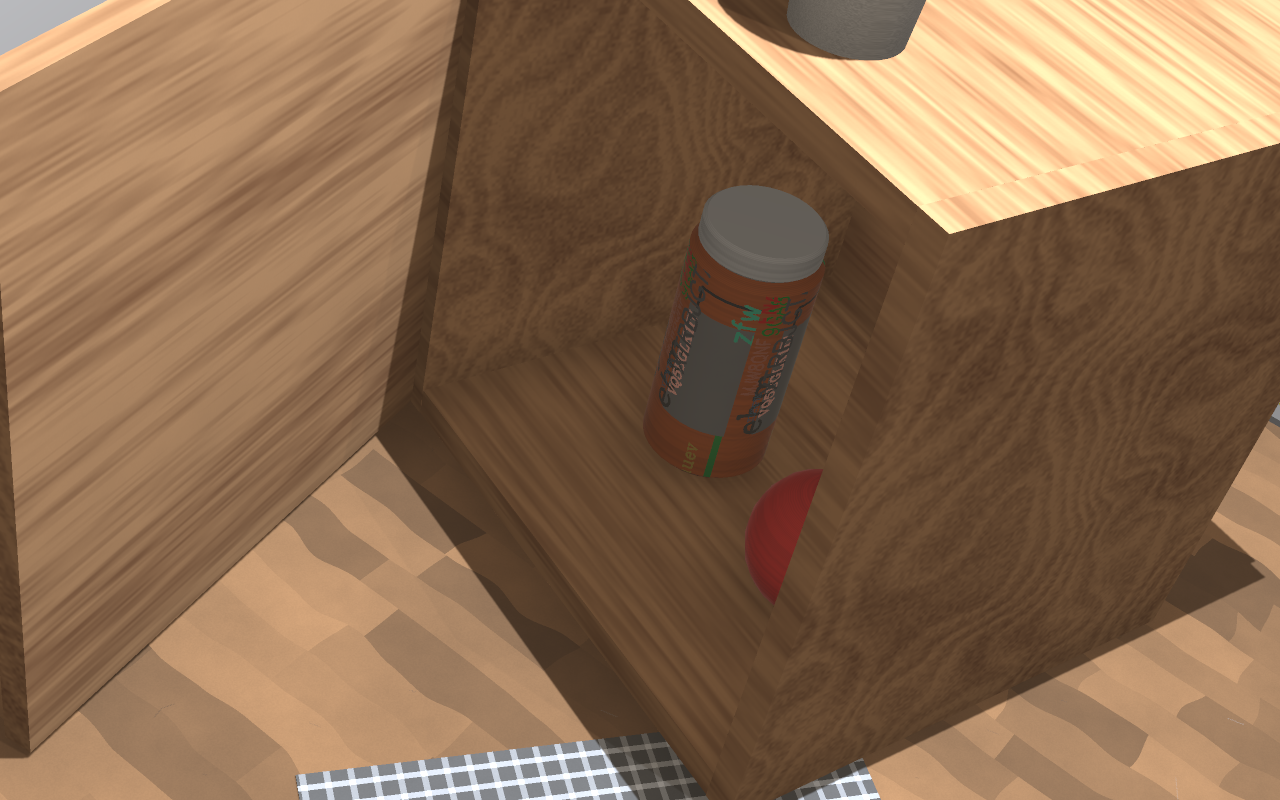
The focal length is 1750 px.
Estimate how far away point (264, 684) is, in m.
0.803
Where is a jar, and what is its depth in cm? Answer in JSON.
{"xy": [735, 330], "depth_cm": 86.4}
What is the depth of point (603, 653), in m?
0.851
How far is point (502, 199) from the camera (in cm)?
88.4
